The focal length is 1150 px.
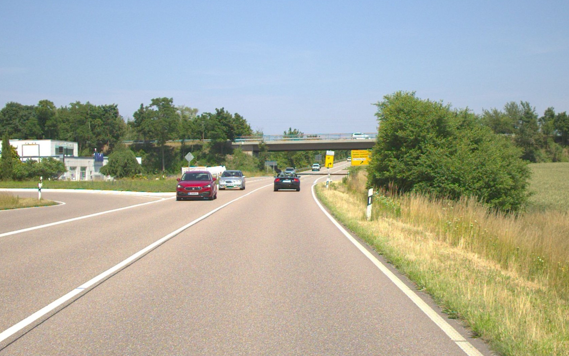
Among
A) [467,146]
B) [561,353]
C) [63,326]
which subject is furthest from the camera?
[467,146]

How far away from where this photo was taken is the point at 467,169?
5229cm

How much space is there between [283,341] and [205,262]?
8.37 meters

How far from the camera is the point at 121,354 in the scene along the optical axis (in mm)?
9471

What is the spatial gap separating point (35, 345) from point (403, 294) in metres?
5.42

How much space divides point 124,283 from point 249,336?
4956 millimetres

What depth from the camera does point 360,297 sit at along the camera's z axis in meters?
13.6

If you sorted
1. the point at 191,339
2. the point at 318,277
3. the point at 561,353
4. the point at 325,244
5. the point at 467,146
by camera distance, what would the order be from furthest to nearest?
the point at 467,146, the point at 325,244, the point at 318,277, the point at 191,339, the point at 561,353

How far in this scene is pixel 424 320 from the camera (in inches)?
457

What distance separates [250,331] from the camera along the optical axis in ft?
35.3

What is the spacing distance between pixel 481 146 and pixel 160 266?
127 ft

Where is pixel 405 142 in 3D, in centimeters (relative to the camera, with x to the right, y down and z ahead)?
(583, -169, 5577)

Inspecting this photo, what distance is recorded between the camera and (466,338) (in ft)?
34.1

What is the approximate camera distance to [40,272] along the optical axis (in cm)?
1648

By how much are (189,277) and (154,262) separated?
2.73 meters

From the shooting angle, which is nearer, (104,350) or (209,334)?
(104,350)

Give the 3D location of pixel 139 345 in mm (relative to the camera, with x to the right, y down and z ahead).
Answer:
(-1249, 1432, 9947)

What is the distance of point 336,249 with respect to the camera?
2141 cm

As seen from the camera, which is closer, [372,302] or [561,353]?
[561,353]

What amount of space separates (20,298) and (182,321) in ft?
9.13

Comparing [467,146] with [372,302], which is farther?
[467,146]

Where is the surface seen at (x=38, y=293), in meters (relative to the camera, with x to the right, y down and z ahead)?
(-2.95, 1.37, 13.84)

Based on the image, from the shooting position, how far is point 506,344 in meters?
9.66
